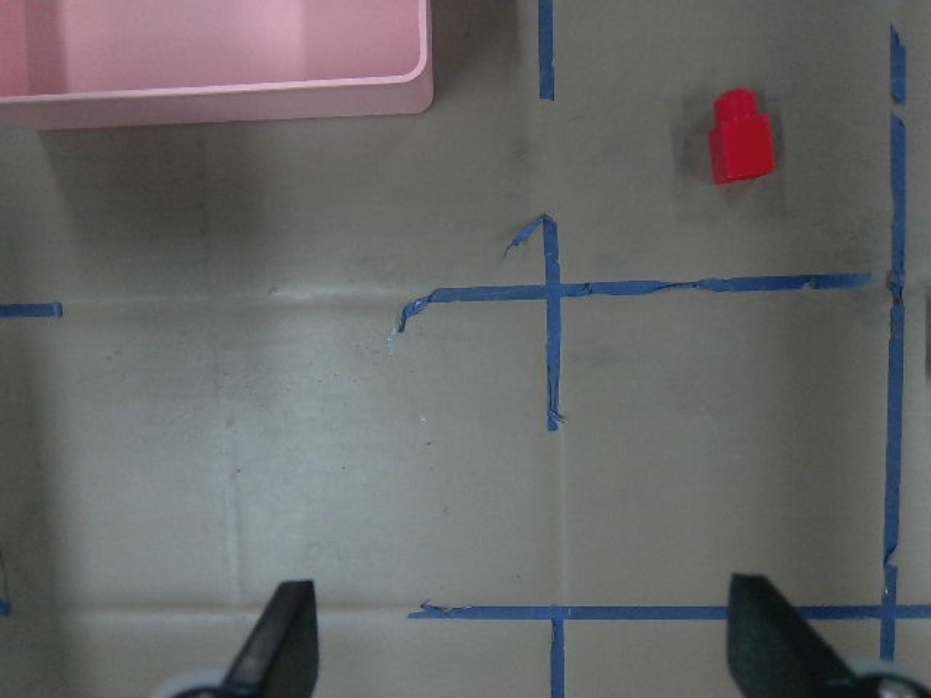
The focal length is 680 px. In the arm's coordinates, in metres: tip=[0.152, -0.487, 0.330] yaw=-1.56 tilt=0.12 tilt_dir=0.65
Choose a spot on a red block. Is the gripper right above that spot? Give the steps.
Red block: at (738, 134)
Where the gripper would land: (519, 419)
Gap right in the picture ≈ 0.144 m
Gap up in the picture ≈ 0.189 m
Picture right, in the arm's axes = (cos(yaw), sin(yaw)) = (cos(-1.56), sin(-1.56)) = (0.011, -1.000)
Picture up, in the arm's axes = (-sin(yaw), cos(yaw)) = (1.000, 0.011)
Move = gap right × picture right + gap up × picture up = 0.144 × (0.011, -1.000) + 0.189 × (1.000, 0.011) = (0.191, -0.142) m
Target = tip + move = (0.152, -0.487) + (0.191, -0.142) = (0.343, -0.629) m
Length of the move = √(0.191² + (-0.142)²) = 0.238 m
Lined up (within 0.02 m)? 0.238 ≥ 0.02, so no
